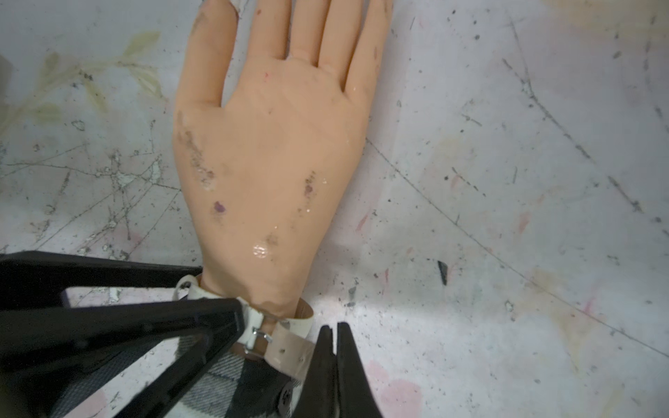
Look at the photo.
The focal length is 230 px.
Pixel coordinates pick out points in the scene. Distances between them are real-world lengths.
As the crow flies, the spot at pixel (370, 65) to the spot at pixel (218, 351) is 13.0cm.
A string stretched from the spot at pixel (574, 67) to the spot at pixel (98, 318) would measure 21.0cm.
Measured from the camera, the spot at pixel (369, 352) is 13.6cm away.
The actual distance between the spot at pixel (98, 16) and the spot at pixel (369, 352) is close to 26.4cm.
From where the picture was taken, the spot at pixel (370, 65) is about 10.6cm away.
The distance from the camera to the spot at pixel (218, 351) comes out to 9.3cm.
